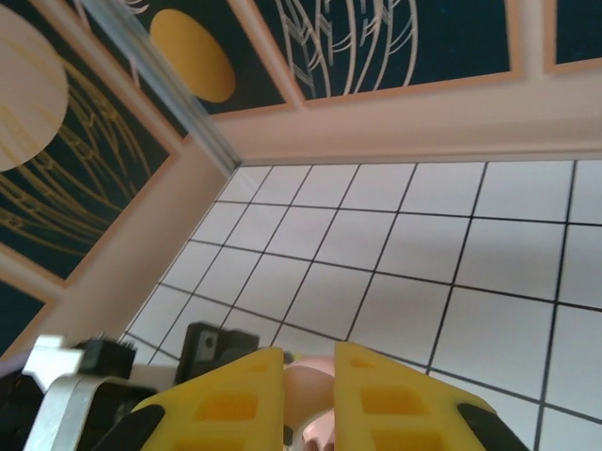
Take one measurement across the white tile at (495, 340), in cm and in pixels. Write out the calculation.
Real size ≈ 9.2 cm
Opposite edges: (485, 382), (507, 297)
Size in the image = √((507 − 485)² + (382 − 297)²) = 88 px
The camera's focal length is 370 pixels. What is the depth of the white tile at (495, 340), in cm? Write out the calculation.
Distance = focal length × real size / size in the image = 370 × 9.2 / 88 = 38.7 cm
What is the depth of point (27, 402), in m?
0.17
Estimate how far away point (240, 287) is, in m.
0.58
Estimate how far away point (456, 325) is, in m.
0.40
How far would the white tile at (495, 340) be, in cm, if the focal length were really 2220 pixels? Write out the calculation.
Distance = focal length × real size / size in the image = 2220 × 9.2 / 88 = 232.1 cm
